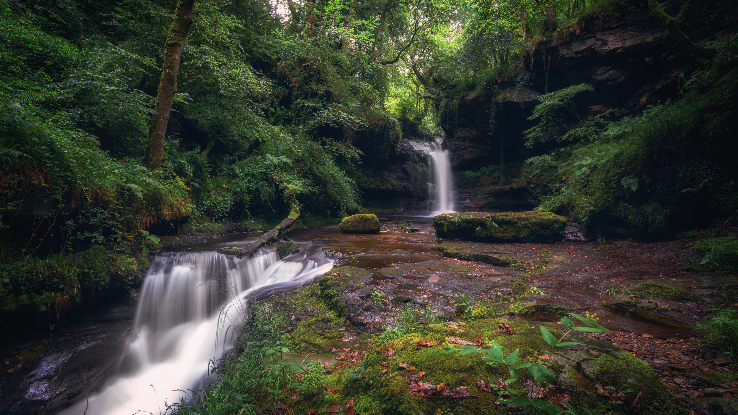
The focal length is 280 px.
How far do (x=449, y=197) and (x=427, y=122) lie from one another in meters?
10.6

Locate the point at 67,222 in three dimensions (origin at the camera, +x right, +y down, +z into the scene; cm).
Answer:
(-565, 28, 523)

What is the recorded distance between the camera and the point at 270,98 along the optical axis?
14.1m

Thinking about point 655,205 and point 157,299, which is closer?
point 157,299

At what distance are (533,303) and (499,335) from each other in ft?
6.30

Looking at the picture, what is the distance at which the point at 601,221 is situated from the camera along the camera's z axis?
967 cm

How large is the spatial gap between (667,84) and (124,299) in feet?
63.7

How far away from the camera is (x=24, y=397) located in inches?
156

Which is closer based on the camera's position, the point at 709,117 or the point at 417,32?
the point at 709,117

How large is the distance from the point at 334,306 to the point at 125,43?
1070cm

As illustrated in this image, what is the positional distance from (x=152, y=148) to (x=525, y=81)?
18842 mm

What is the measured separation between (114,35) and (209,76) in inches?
130

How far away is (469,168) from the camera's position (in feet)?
73.6

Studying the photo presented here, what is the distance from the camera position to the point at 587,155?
12.6 meters

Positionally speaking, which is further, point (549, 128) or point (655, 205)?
point (549, 128)

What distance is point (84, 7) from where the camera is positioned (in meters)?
9.28

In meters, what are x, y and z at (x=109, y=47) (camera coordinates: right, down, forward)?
(-7.39, -4.57, 7.96)

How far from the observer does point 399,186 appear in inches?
870

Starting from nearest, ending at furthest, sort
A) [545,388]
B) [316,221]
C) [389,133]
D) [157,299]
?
[545,388], [157,299], [316,221], [389,133]

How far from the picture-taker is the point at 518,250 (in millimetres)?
8281

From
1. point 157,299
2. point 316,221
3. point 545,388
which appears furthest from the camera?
point 316,221

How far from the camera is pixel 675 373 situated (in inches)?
88.5

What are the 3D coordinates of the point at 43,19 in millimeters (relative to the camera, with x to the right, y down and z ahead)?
(-8845, -5097, 7574)
